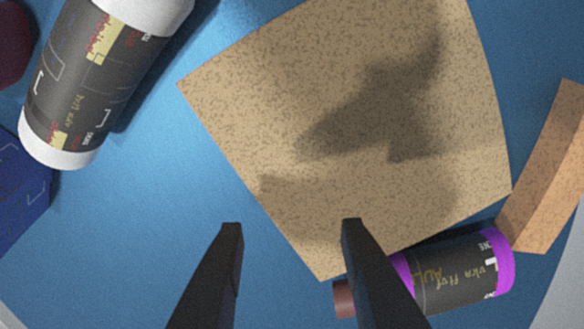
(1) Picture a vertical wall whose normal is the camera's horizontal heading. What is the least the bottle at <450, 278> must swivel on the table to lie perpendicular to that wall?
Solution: 75 degrees
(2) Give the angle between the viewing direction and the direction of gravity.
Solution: 27 degrees
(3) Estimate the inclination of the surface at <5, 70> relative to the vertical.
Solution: 5 degrees
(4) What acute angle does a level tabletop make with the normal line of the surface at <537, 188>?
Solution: 0 degrees
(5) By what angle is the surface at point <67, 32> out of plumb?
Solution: 81 degrees
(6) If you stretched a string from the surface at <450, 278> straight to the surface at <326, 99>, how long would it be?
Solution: 6 inches
